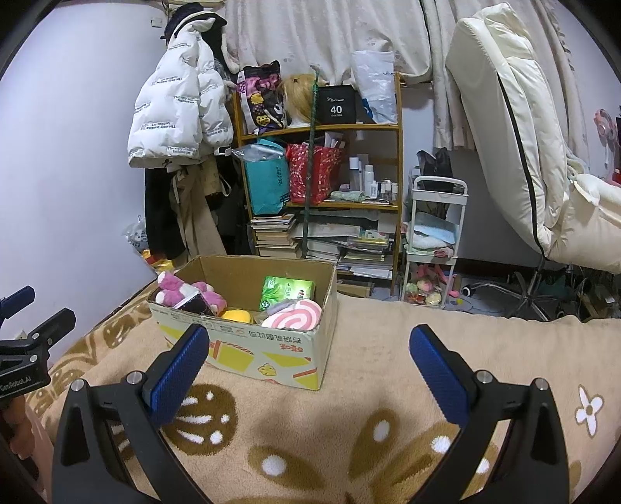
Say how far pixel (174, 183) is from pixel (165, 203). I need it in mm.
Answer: About 97 millimetres.
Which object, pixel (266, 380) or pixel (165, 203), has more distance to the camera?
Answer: Pixel (165, 203).
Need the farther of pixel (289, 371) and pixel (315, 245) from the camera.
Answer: Pixel (315, 245).
